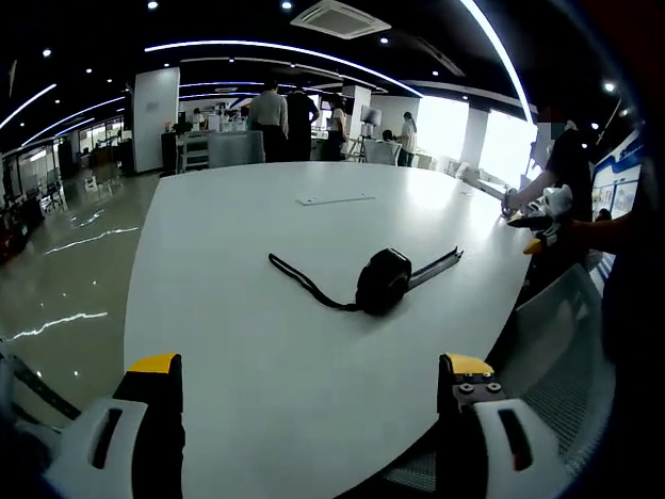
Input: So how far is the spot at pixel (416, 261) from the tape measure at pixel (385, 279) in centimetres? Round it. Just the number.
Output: 20
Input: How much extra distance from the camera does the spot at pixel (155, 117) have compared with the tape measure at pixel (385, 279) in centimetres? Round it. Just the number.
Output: 280
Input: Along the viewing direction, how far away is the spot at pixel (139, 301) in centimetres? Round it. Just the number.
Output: 25
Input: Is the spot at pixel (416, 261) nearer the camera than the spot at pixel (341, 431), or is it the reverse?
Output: spot at pixel (341, 431)
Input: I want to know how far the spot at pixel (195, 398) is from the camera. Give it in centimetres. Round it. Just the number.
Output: 17
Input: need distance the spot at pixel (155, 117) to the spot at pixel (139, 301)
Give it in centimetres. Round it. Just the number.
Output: 551
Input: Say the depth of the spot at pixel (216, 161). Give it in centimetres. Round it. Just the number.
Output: 157
